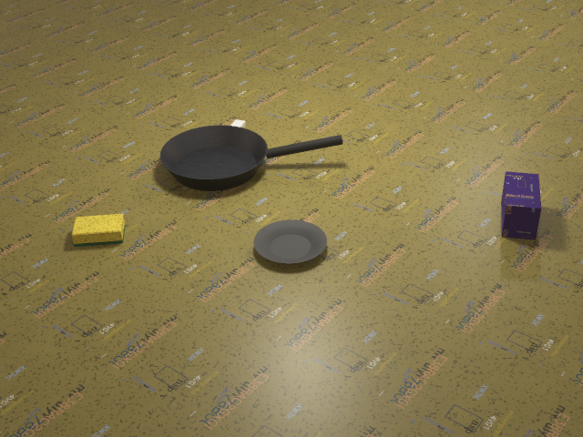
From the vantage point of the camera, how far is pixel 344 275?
150.3 centimetres

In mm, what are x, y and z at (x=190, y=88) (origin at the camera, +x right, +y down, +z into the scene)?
(-270, -348, 2171)

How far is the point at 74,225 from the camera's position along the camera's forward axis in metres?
1.606

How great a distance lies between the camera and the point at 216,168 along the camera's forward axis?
182.0 cm

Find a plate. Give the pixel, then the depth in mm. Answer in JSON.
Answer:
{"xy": [290, 241], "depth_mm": 1587}

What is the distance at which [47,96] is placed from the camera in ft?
7.079

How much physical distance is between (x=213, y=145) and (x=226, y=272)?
47.6 centimetres

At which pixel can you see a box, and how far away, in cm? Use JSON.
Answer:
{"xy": [520, 206], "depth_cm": 154.0}

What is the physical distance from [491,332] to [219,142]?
32.50 inches

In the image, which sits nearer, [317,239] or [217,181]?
[317,239]

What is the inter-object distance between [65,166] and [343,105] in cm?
70.7

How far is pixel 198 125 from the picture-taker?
6.564 ft

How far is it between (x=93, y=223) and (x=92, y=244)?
0.140 ft

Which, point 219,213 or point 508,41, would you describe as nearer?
point 219,213

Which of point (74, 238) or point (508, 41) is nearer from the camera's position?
point (74, 238)

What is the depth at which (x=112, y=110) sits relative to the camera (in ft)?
6.817

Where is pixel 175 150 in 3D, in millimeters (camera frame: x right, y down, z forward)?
(-266, -155, 1854)

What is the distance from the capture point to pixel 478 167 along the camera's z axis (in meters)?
1.804

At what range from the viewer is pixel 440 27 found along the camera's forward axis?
247.3 centimetres
